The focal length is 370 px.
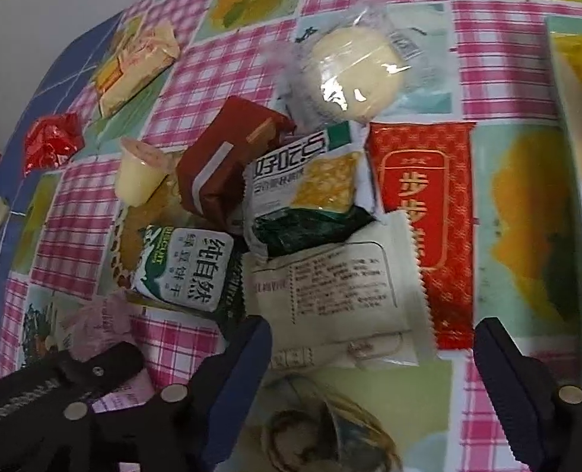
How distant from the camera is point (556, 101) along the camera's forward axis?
0.476 feet

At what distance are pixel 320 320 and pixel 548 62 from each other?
7.32 inches

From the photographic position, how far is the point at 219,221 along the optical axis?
19.9 cm

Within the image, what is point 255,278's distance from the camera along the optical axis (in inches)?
6.75

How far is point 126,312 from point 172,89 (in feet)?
0.660

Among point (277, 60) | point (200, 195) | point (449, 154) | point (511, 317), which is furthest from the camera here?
point (277, 60)

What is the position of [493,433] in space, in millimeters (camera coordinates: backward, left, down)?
(-120, -81, 86)

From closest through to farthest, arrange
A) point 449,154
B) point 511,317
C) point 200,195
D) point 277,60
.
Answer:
point 511,317
point 449,154
point 200,195
point 277,60

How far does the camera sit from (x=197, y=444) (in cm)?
6.8

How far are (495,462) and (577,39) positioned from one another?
21.9cm

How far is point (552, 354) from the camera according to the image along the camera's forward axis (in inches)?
4.76

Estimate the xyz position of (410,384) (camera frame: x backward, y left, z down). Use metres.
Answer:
(-0.144, -0.050, 0.065)

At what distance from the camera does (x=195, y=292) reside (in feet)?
0.571

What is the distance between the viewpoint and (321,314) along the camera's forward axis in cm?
14.6

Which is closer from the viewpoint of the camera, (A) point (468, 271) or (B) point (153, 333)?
(A) point (468, 271)

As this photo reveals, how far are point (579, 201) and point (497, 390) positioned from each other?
9.1cm

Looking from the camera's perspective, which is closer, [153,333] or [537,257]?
[537,257]

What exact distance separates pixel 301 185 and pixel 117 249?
16.4 cm

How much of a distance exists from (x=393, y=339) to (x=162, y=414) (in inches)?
3.65

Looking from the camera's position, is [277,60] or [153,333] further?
[277,60]

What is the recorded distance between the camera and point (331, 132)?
0.171 meters

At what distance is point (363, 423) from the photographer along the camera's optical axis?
14.5cm

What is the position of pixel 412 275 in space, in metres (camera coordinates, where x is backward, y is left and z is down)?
(-0.143, -0.049, 0.016)
